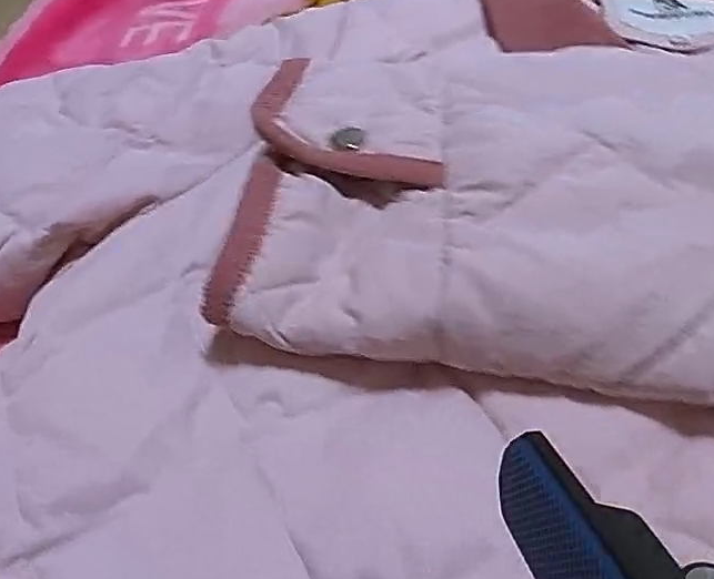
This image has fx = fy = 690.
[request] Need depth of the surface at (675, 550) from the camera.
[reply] Approximately 16.8 centimetres.
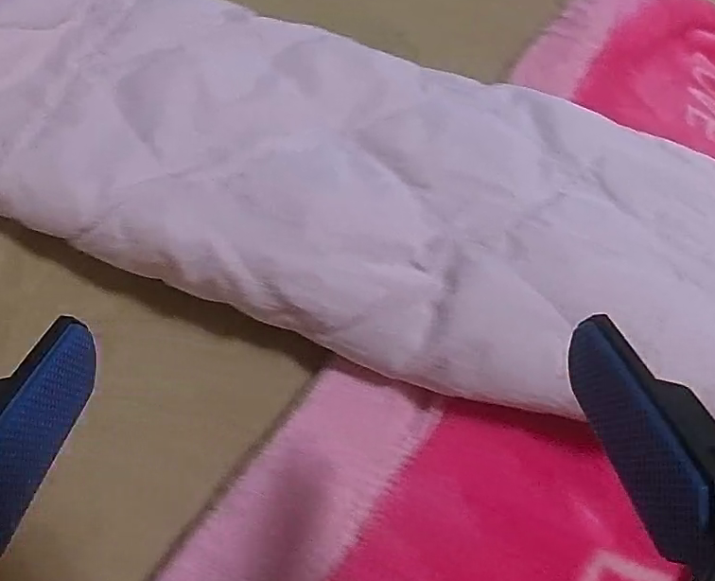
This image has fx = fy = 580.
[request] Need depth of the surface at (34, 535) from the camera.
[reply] Approximately 15.6 centimetres.
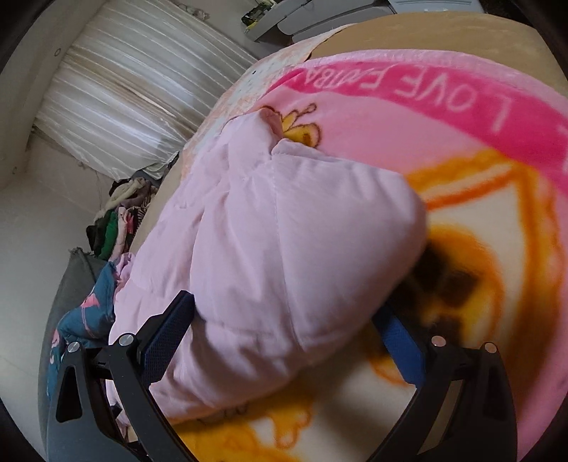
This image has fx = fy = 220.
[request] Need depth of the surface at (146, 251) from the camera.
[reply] Approximately 18.5 centimetres.
